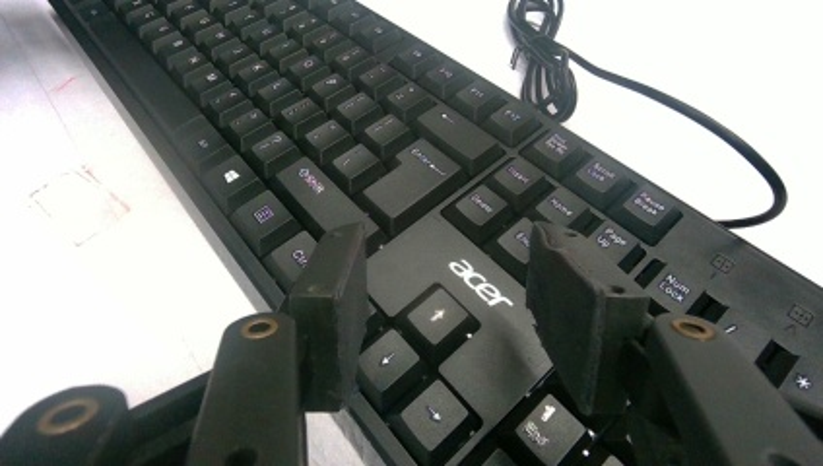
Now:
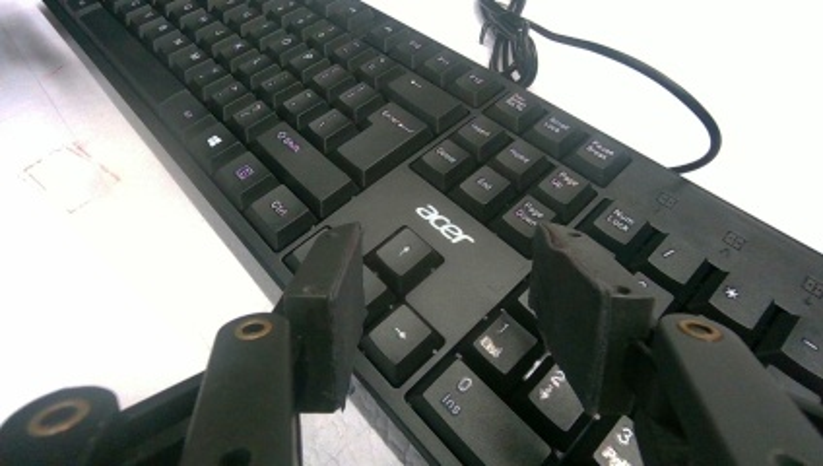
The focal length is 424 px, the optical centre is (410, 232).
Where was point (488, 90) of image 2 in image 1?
[525, 128]
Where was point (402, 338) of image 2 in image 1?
[437, 420]
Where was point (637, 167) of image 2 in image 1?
[688, 224]
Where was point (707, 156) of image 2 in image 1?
[768, 213]
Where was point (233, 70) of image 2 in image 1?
[252, 95]
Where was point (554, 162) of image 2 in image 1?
[599, 215]
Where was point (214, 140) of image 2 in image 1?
[231, 176]
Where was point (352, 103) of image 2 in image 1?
[379, 139]
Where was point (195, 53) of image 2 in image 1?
[211, 74]
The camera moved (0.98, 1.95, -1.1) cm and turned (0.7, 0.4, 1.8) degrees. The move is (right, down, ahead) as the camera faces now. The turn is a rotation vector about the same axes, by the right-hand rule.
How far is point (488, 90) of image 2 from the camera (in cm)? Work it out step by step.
Same point in image 1: (525, 128)
Lens distortion: small
With the camera's turn undone = (525, 128) rotated by (-0.7, -0.4, -1.8) degrees = (518, 130)
Parallax in y = 130 − 90 = 40 px
Pixels from centre = 130 − 232 = -102 px
Depth = (focal length × move down − pixels from centre × move ahead) ÷ parallax = (424 × 1.95 − (-102) × (-1.1)) ÷ 40 = (826.8 − 112.2) ÷ 40 = 714.6 ÷ 40 = 17.9 cm
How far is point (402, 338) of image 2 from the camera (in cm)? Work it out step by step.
Same point in image 1: (437, 420)
Lens distortion: small
With the camera's turn undone = (437, 420) rotated by (-0.7, -0.4, -1.8) degrees = (440, 425)
Parallax in y = 425 − 338 = 87 px
Pixels from centre = 425 − 232 = 193 px
Depth = (focal length × move down − pixels from centre × move ahead) ÷ parallax = (424 × 1.95 − 193 × (-1.1)) ÷ 87 = (826.8 − (-212.3)) ÷ 87 = 1039.1 ÷ 87 = 11.9 cm
